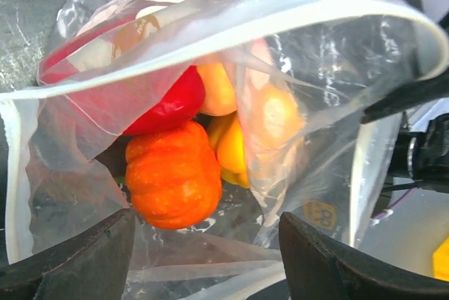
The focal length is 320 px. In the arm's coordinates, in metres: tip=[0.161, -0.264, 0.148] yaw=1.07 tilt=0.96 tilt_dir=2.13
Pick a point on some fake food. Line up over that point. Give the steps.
Fake food: pixel (173, 182)
Where the gripper would land: (144, 200)
Offset right in the image ≈ 0.015 m
Offset up in the image ≈ 0.012 m
Image right, in the arm's axes = (cos(yaw), sin(yaw)) = (cos(1.07), sin(1.07)) = (0.480, 0.877)
Image up, in the arm's axes = (-sin(yaw), cos(yaw)) = (-0.877, 0.480)
Move = offset right × image right + offset up × image up = 0.015 × (0.480, 0.877) + 0.012 × (-0.877, 0.480) = (-0.003, 0.019) m
Target = tip + move = (0.161, -0.264) + (-0.003, 0.019) = (0.158, -0.245) m
Length of the move = √((-0.003)² + 0.019²) = 0.019 m
Already lined up (within 0.02 m)? 0.019 < 0.02, so yes
